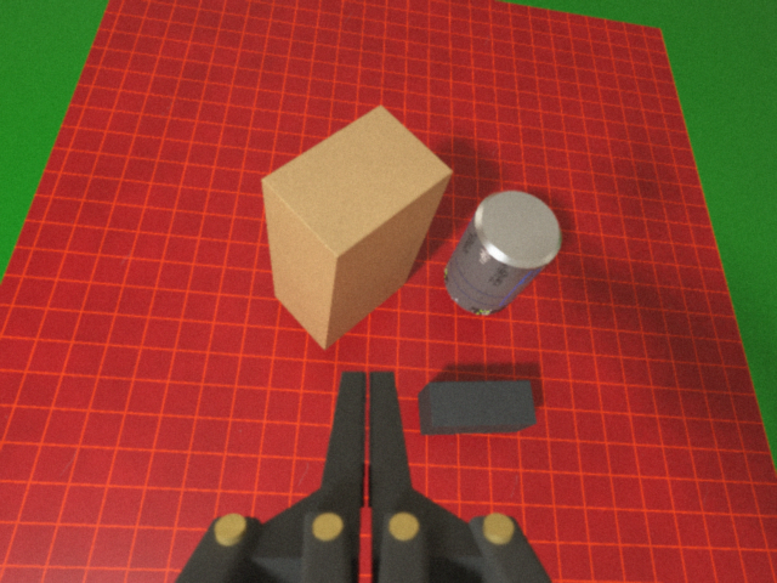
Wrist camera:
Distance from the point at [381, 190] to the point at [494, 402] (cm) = 20
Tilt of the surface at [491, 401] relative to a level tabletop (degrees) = 0
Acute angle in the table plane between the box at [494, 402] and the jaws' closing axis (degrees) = 3
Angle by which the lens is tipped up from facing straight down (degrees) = 26
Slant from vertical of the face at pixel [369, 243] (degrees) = 0
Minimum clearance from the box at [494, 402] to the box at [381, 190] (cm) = 8
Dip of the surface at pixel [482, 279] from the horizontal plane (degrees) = 90
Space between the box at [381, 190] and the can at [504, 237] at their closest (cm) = 4
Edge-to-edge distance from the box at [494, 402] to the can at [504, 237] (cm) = 8
